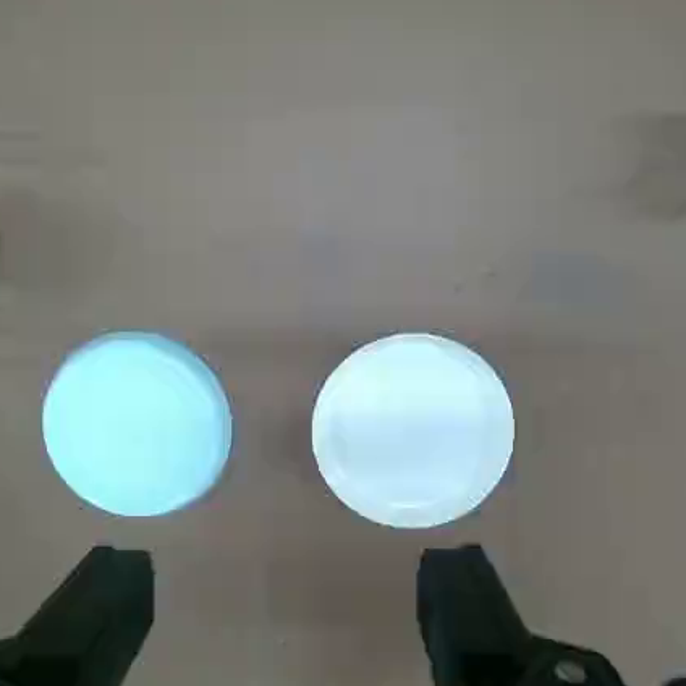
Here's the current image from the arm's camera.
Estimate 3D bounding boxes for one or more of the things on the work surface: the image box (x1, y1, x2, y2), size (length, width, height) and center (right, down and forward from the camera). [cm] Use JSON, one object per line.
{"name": "light blue cup", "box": [42, 332, 231, 516], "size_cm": [17.4, 17.0, 3.7], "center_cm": [-19.1, 7.8, 57.7]}
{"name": "white plate", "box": [312, 333, 514, 527], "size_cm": [18.0, 17.9, 1.6], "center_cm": [6.4, 8.2, 58.4]}

